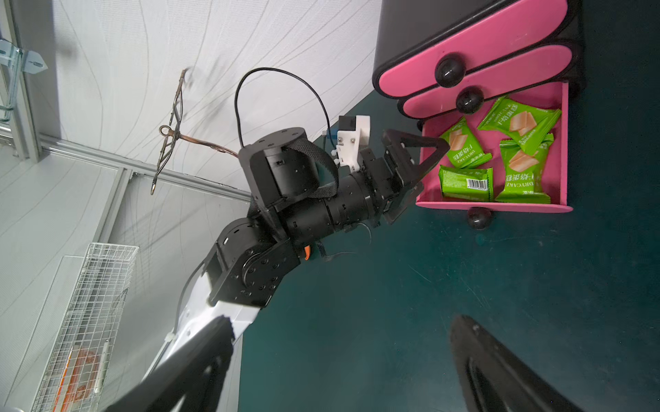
Prompt: Does the end effector need a leftward or rightward shift to align with the black ball knob seen at (471, 98)?
Response: Right.

Prompt: Does the end effector need a leftward or rightward shift to align with the pulled-out pink bottom drawer seen at (548, 96)?
Response: Right.

Prompt: Would the jaws have to travel up or down in the wrist-cam image to be aimed directly at the black ball knob seen at (471, 98)?
Response: Up.

Prompt: What advance is still needed to bring the fingertips level with the pulled-out pink bottom drawer seen at (548, 96)?
Response: 0.260m.

